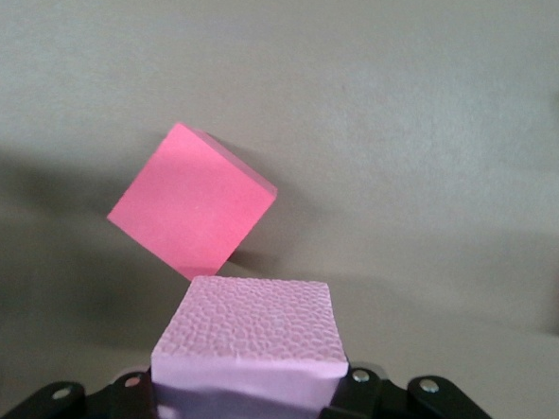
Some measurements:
In this image, the depth of pixel column 17, row 335 is roughly 249 millimeters.
The camera sees pixel column 61, row 322 at a depth of 248 millimeters.
Along the camera's viewing axis, pixel column 504, row 61 is 223 millimeters out.
Between pixel column 358, row 401 and pixel column 299, row 270, the one that lies farther from the camera is pixel column 299, row 270.
Of pixel column 200, row 322 and pixel column 453, row 29, the one sitting further away is pixel column 453, row 29.
